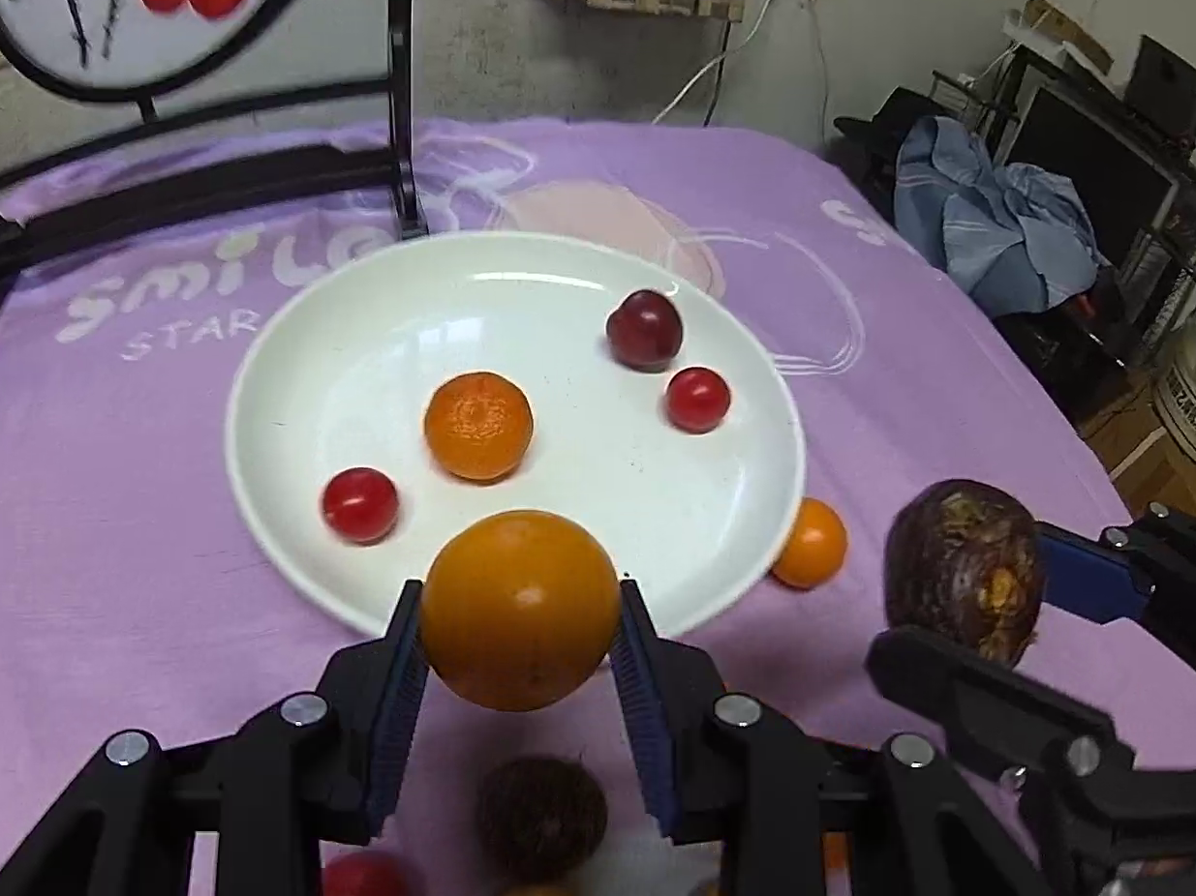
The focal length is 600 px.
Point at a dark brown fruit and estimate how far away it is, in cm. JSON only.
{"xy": [539, 813], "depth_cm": 15.7}
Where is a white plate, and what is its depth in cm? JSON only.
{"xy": [335, 385], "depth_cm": 28.1}
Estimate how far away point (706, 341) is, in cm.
30.6
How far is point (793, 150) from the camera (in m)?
0.53
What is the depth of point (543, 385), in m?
0.29
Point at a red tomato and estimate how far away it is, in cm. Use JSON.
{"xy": [696, 394], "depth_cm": 26.6}
